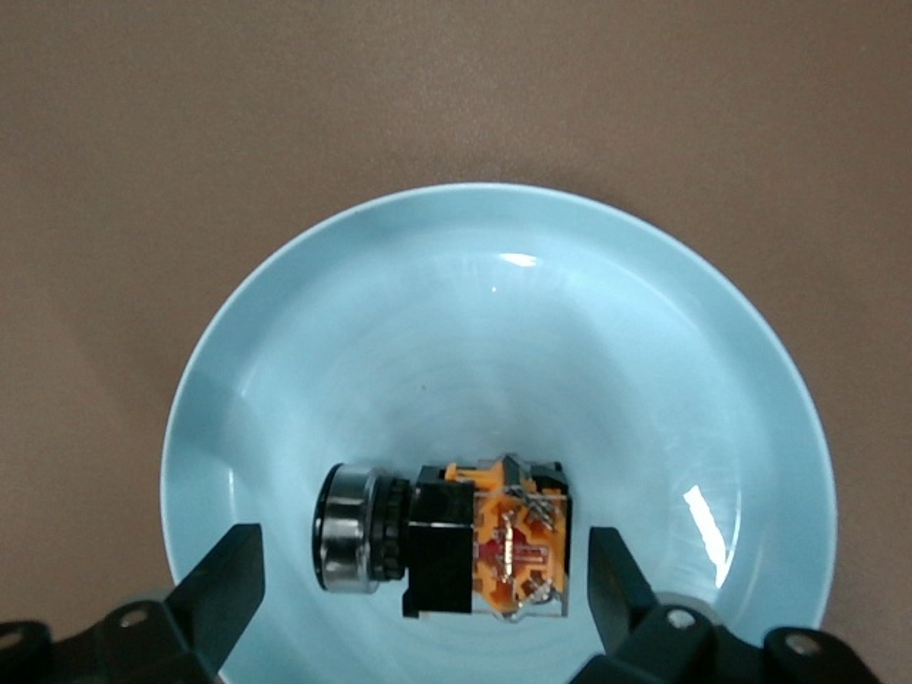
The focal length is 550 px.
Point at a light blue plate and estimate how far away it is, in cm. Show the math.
Location: (445, 324)
Endpoints: (167, 433), (821, 433)
Span in pixels = 821 - 167 = 654 px
Actual span: about 17.9 cm
Depth = focal length * actual span / span in pixels = 550 * 17.9 / 654 = 15.1 cm
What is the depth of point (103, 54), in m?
0.17
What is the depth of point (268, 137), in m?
0.17
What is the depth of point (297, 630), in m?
0.18
